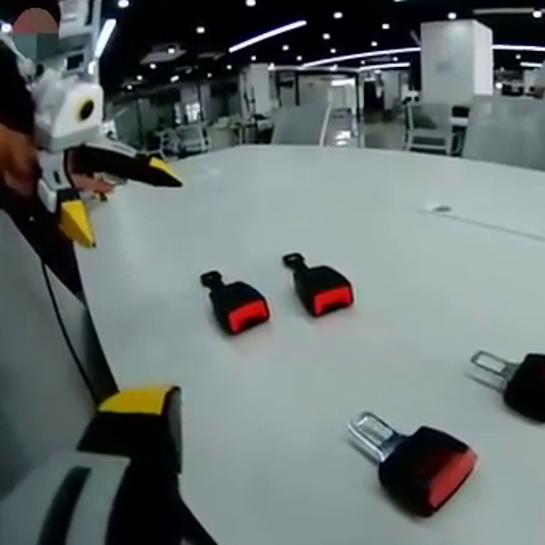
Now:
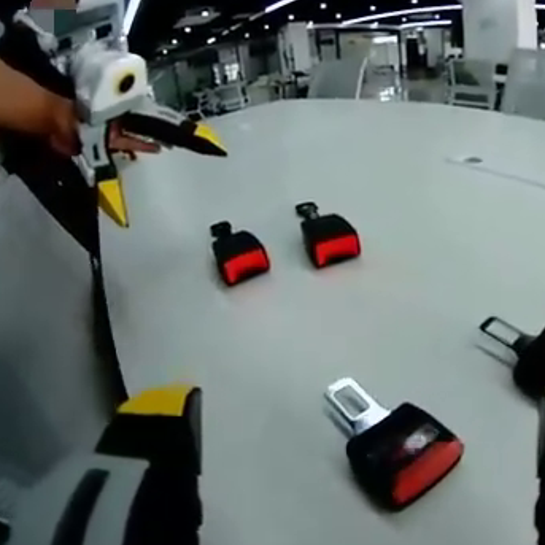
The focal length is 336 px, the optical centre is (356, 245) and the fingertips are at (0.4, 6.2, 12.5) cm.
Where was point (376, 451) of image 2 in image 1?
[404, 468]
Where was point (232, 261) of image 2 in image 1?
[235, 312]
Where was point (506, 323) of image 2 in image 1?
[492, 355]
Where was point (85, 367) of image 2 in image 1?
[81, 406]
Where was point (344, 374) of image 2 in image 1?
[361, 410]
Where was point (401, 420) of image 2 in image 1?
[422, 440]
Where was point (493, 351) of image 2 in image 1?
[484, 380]
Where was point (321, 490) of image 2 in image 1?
[357, 509]
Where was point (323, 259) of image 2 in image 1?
[320, 309]
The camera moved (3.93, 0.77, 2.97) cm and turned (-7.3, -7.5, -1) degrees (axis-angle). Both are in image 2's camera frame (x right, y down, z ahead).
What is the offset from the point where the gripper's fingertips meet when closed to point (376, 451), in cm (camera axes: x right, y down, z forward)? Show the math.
Match in image 1: (404, 468)
Lens distortion: too large to triangulate
Depth ≈ 14.3 cm
Right of the camera ≈ 1.0 cm
Down from the camera ≈ 10.2 cm
Offset = (right, down, depth) − fingertips = (1.0, 10.2, 14.3) − (0.4, 6.2, 12.5) = (0.6, 4.0, 1.8) cm
Between the fingers? no
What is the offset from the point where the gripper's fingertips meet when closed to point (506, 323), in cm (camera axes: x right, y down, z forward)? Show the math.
Match in image 1: (492, 355)
Lens distortion: large, but it has little effect on this depth
Corrected for the turn = (492, 355) rotated by (7.3, 7.5, 1) degrees = (539, 317)
Disparity in x = 539 − 506 = 33 px
Pixels from centre = 539 − 356 = 183 px
Depth = (focal length × move right − pixels from centre × move ahead) / disparity = (336 × 3.93 − 183 × 2.97) / 33 = (1320.48 − 543.51) / 33 = 776.97 / 33 = 23.5 cm
Right of the camera ≈ 11.5 cm
Down from the camera ≈ 6.0 cm
Offset = (right, down, depth) − fingertips = (11.5, 6.0, 23.5) − (0.4, 6.2, 12.5) = (11.1, -0.2, 11.0) cm
Between the fingers? no
